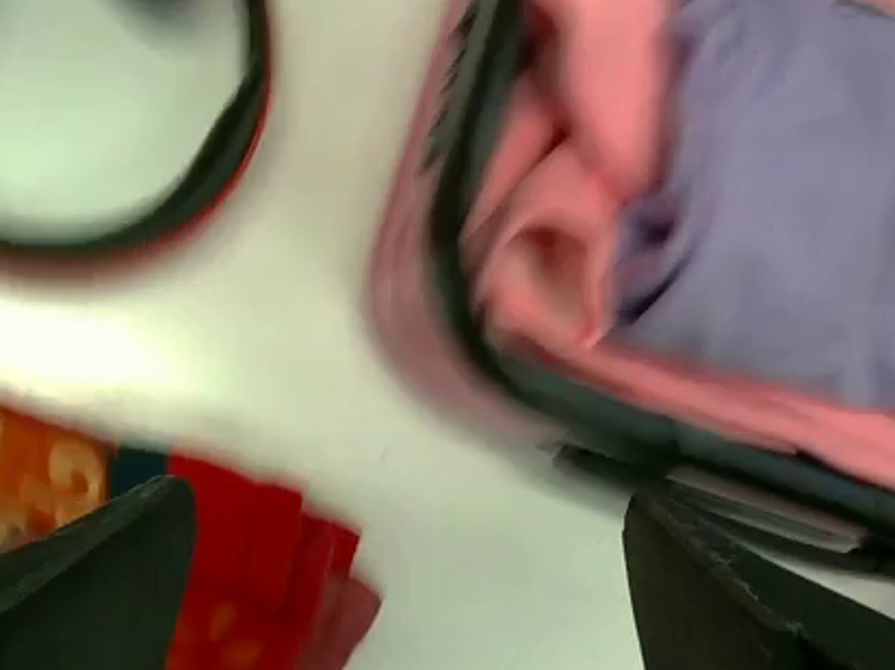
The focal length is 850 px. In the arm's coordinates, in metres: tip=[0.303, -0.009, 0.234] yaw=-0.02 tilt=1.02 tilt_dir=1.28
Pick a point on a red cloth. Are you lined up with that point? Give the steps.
Red cloth: at (215, 638)
Where the gripper would land if lowered vertically: (231, 483)
Gap right in the image ≈ -0.005 m
Gap up in the image ≈ -0.056 m
Image right, in the arm's axes = (cos(yaw), sin(yaw)) = (cos(-0.02), sin(-0.02)) = (1.000, -0.020)
Image up, in the arm's axes = (-sin(yaw), cos(yaw)) = (0.020, 1.000)
Move = gap right * image right + gap up * image up = -0.005 * (1.000, -0.020) + (-0.056) * (0.020, 1.000) = (-0.006, -0.056) m
Target = tip + move = (0.303, -0.009) + (-0.006, -0.056) = (0.297, -0.065) m
Length of the move = sqrt((-0.006)^2 + (-0.056)^2) = 0.056 m
Lined up (within 0.02 m)? 0.056 >= 0.02, so no
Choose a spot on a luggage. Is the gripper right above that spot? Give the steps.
Luggage: at (460, 137)
Where the gripper would land if lowered vertically: (231, 483)
Gap right in the image ≈ 0.058 m
Gap up in the image ≈ 0.113 m
Image right, in the arm's axes = (cos(yaw), sin(yaw)) = (cos(-0.02), sin(-0.02)) = (1.000, -0.020)
Image up, in the arm's axes = (-sin(yaw), cos(yaw)) = (0.020, 1.000)
Move = gap right * image right + gap up * image up = 0.058 * (1.000, -0.020) + 0.113 * (0.020, 1.000) = (0.060, 0.112) m
Target = tip + move = (0.303, -0.009) + (0.060, 0.112) = (0.363, 0.103) m
Length of the move = sqrt(0.060^2 + 0.112^2) = 0.127 m
Lined up (within 0.02 m)? 0.127 >= 0.02, so no
